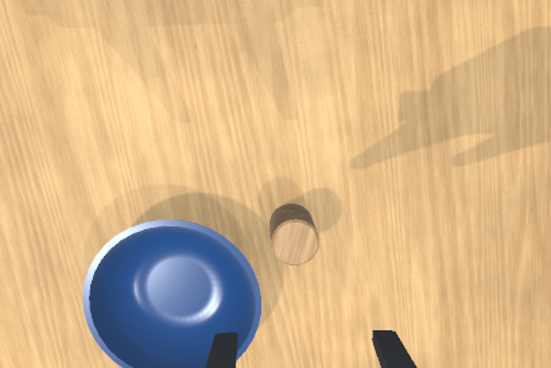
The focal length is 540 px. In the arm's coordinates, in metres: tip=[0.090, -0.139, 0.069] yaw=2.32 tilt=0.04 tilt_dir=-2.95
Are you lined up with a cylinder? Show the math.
Cylinder: pixel (293, 235)
Going straight down, the gripper lands at: (287, 244)
Error right in the picture: about 0.002 m
Error up in the picture: about 0.005 m
Picture right, in the arm's axes = (cos(yaw), sin(yaw)) = (cos(2.32), sin(2.32)) = (-0.681, 0.732)
Picture up, in the arm's axes = (-sin(yaw), cos(yaw)) = (-0.732, -0.681)
Move = error right * picture right + error up * picture up = 0.002 * (-0.681, 0.732) + 0.005 * (-0.732, -0.681) = (-0.005, -0.002) m
Goal = tip + move = (0.090, -0.139) + (-0.005, -0.002) = (0.085, -0.141) m
Distance to move = sqrt((-0.005)^2 + (-0.002)^2) = 0.005 m
Lined up (within 0.02 m)? 0.005 < 0.02, so yes
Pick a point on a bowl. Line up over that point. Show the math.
Bowl: pixel (170, 298)
Going straight down, the gripper lands at: (287, 244)
Error right in the picture: about -0.060 m
Error up in the picture: about -0.036 m
Picture right, in the arm's axes = (cos(yaw), sin(yaw)) = (cos(2.32), sin(2.32)) = (-0.681, 0.732)
Picture up, in the arm's axes = (-sin(yaw), cos(yaw)) = (-0.732, -0.681)
Move = error right * picture right + error up * picture up = -0.060 * (-0.681, 0.732) + (-0.036) * (-0.732, -0.681) = (0.067, -0.019) m
Goal = tip + move = (0.090, -0.139) + (0.067, -0.019) = (0.157, -0.158) m
Distance to move = sqrt(0.067^2 + (-0.019)^2) = 0.070 m
Lined up before moving (within 0.02 m)? 0.070 >= 0.02, so no
